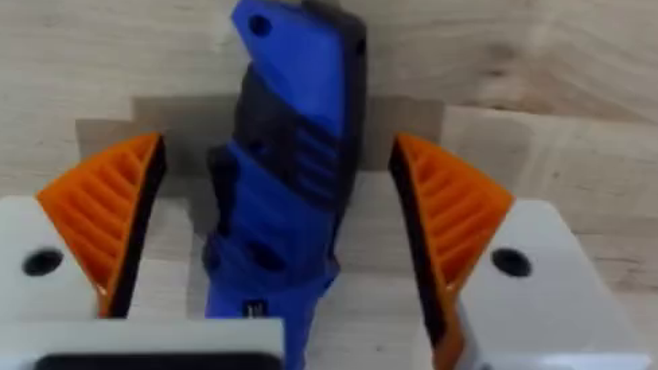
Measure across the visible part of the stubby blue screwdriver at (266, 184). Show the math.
Actual size ≈ 5.3 cm
Edge pixels: (212, 175), (350, 198)
Size in the image = √((350 − 212)² + (198 − 175)²) = 140 px
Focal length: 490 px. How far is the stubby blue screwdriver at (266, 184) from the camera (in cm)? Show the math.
Depth = focal length × actual size ÷ size in the image = 490 × 5.3 ÷ 140 = 18.6 cm
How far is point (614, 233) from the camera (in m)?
0.238
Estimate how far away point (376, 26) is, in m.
0.191
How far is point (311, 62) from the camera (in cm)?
15.9
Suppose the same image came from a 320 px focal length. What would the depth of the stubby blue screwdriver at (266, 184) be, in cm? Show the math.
Depth = focal length × actual size ÷ size in the image = 320 × 5.3 ÷ 140 = 12.1 cm
